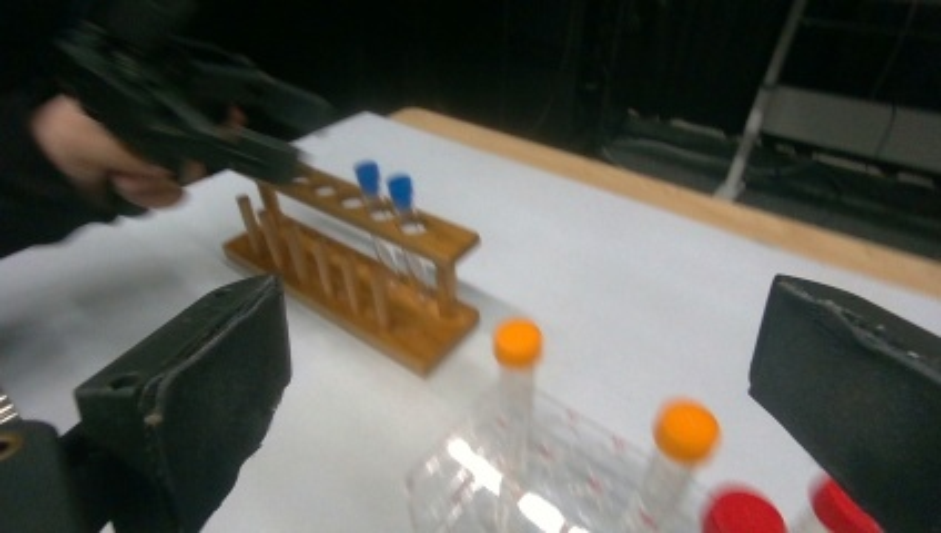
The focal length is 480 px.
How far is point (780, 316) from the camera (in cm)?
7.9
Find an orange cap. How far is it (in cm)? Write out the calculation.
Pixel: (686, 425)
Edges: (669, 457), (702, 407)
Size in the image = √((702 − 669)² + (457 − 407)²) = 60 px
Real size ≈ 2.2 cm
Distance from the camera = focal length × real size ÷ size in the image = 480 × 2.2 ÷ 60 = 17.6 cm
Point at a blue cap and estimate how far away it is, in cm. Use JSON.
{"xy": [371, 189], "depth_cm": 33.4}
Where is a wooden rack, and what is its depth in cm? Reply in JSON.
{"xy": [409, 316], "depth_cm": 36.6}
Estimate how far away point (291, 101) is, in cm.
33.0
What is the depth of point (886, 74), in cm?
154.0
